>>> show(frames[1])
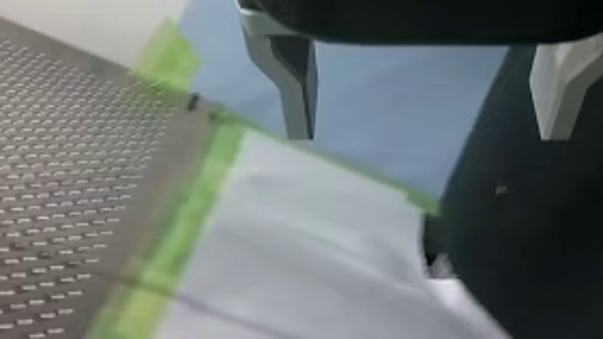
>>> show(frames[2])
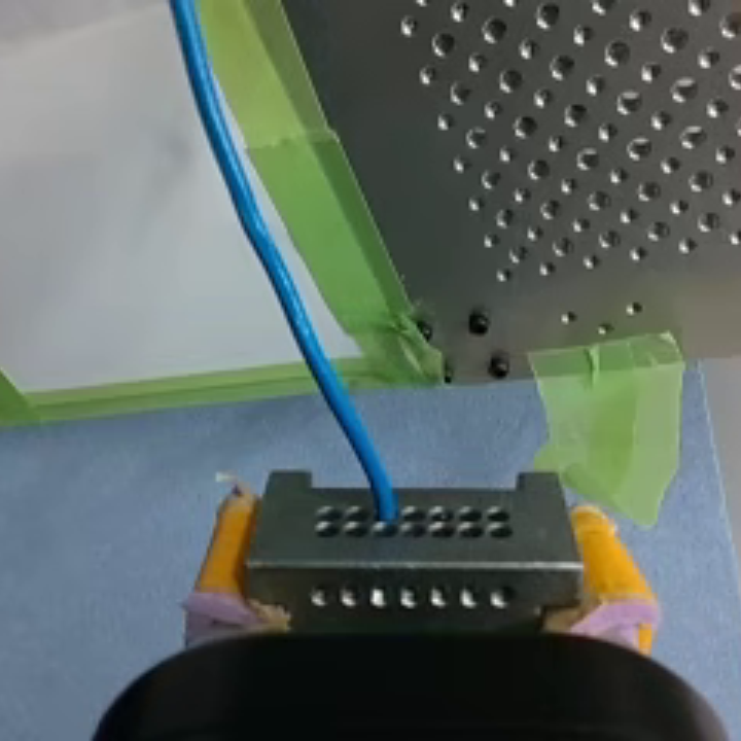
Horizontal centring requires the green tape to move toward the left.
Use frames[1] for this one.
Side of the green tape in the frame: left.
